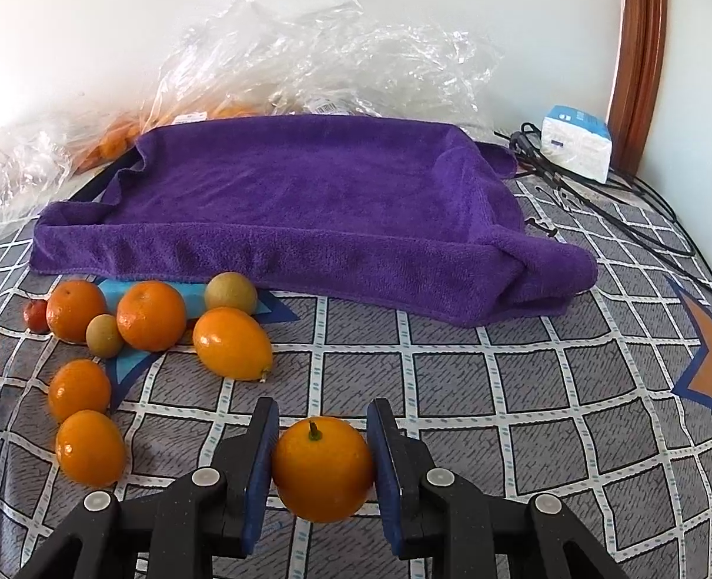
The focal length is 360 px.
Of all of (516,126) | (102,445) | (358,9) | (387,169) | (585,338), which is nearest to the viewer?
(102,445)

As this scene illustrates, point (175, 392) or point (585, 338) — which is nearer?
point (175, 392)

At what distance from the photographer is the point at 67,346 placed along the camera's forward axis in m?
0.168

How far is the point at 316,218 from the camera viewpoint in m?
0.249

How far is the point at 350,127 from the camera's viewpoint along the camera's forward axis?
1.085 ft

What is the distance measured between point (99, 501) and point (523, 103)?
23.60 inches

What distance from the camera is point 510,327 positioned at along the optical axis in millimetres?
186

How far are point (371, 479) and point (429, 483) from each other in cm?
2.4

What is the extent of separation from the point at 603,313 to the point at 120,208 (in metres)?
0.377

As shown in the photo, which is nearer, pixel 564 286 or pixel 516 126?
pixel 564 286

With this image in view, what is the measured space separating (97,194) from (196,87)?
0.703ft

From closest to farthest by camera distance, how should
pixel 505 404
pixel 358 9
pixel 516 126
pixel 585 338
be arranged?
1. pixel 505 404
2. pixel 585 338
3. pixel 358 9
4. pixel 516 126

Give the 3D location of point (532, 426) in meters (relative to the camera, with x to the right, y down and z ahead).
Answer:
(0.082, 0.060, 0.143)

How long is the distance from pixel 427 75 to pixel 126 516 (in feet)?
1.511

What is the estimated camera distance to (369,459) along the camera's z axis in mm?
93

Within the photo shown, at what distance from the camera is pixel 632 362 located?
15.2 centimetres

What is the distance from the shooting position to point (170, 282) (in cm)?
20.6

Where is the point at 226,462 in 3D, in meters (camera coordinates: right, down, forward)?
(-0.031, 0.042, 0.078)

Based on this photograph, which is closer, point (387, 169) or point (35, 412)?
point (35, 412)

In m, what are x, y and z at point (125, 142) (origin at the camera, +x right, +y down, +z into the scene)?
(-0.308, -0.210, 0.395)

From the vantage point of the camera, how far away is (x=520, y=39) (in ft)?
1.277

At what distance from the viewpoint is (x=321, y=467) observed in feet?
0.284

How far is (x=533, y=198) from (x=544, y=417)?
203 mm
